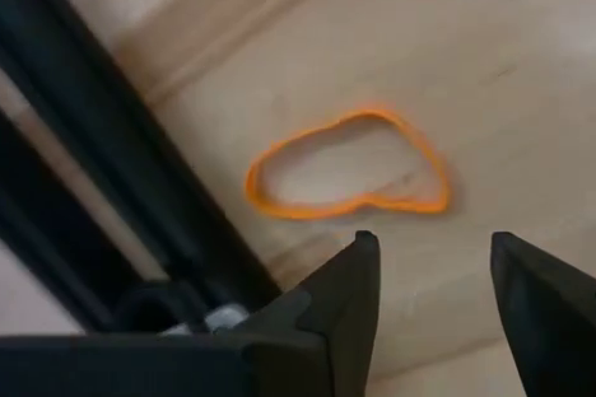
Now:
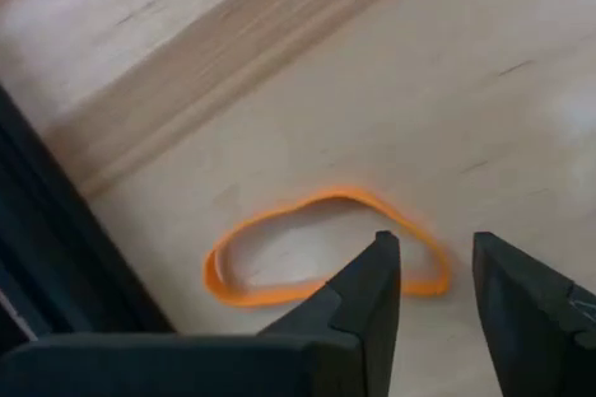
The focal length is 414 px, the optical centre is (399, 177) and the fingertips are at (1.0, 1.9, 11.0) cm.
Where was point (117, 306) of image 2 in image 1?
[193, 207]
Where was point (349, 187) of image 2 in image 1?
[376, 106]
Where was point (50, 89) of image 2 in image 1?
[115, 5]
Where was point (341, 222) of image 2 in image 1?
[369, 138]
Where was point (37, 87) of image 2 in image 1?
[104, 3]
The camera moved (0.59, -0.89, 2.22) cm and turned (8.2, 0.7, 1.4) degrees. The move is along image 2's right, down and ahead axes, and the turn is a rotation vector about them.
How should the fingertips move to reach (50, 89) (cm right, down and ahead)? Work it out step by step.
In image 1: (115, 5)
Lens distortion: small
With the camera's turn undone = (115, 5) rotated by (-8.2, -0.7, -1.4) degrees = (118, 77)
Shift in x = 118 - 50 = 68 px
Pixels from centre = 118 - 399 = -281 px
Depth = (focal length * move right - pixels from centre * move ahead) / shift = (414 * 0.59 - (-281) * 2.22) / 68 = (244.26 - (-623.82)) / 68 = 868.08 / 68 = 12.8 cm
Right of the camera ≈ -11.0 cm
Down from the camera ≈ -2.7 cm
From the fingertips = (right, down, depth) - fingertips = (-11.0, -2.7, 12.8) - (1.0, 1.9, 11.0) = (-12.0, -4.6, 1.8) cm
Would closing now pinch that exact spot? no
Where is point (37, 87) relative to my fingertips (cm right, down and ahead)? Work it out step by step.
In image 1: (104, 3)
Lens distortion: small
With the camera's turn undone = (104, 3) rotated by (-8.2, -0.7, -1.4) degrees = (107, 75)
Shift in x = 107 - 37 = 70 px
Pixels from centre = 107 - 399 = -292 px
Depth = (focal length * move right - pixels from centre * move ahead) / shift = (414 * 0.59 - (-292) * 2.22) / 70 = (244.26 - (-648.24)) / 70 = 892.5 / 70 = 12.8 cm
Right of the camera ≈ -11.4 cm
Down from the camera ≈ -2.8 cm
From the fingertips = (right, down, depth) - fingertips = (-11.4, -2.8, 12.8) - (1.0, 1.9, 11.0) = (-12.4, -4.7, 1.8) cm
Would closing now pinch that exact spot? no
